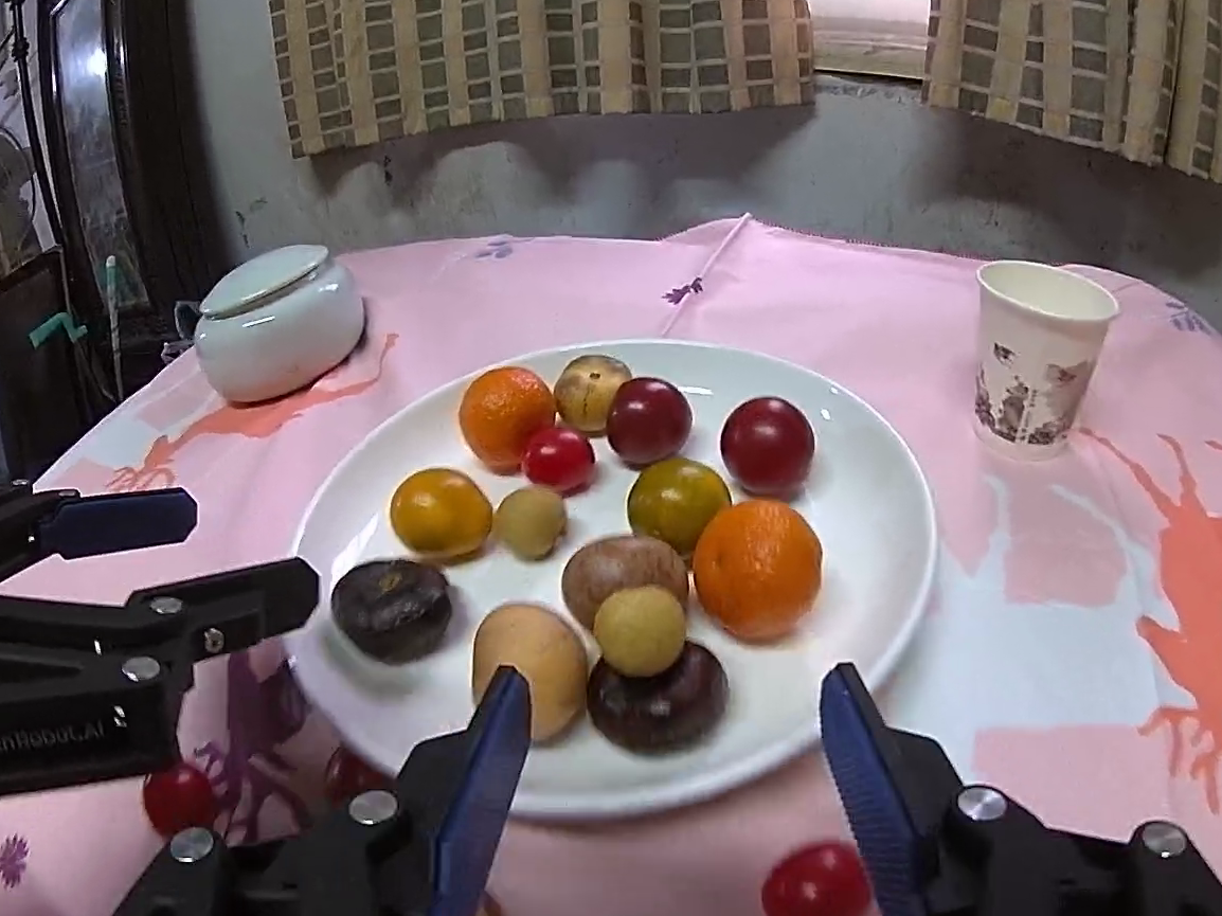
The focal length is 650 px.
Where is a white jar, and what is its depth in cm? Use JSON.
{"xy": [284, 318], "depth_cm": 37.1}
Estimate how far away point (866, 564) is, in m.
0.237
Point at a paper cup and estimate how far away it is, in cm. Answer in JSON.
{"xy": [1043, 318], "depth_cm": 23.8}
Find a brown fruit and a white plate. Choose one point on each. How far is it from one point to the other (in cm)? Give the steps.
Brown fruit: pixel (620, 561), depth ~ 20.1 cm
White plate: pixel (866, 499), depth ~ 25.8 cm
Difference in the image plane ~ 9.7 cm
Depth difference = 25.8 - 20.1 = 5.7 cm
Straight-line distance = sqrt(difference in the image plane**2 + depth difference**2) = sqrt(9.7**2 + 5.7**2) = 11.3 cm
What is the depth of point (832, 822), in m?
0.176
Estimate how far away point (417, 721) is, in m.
0.199
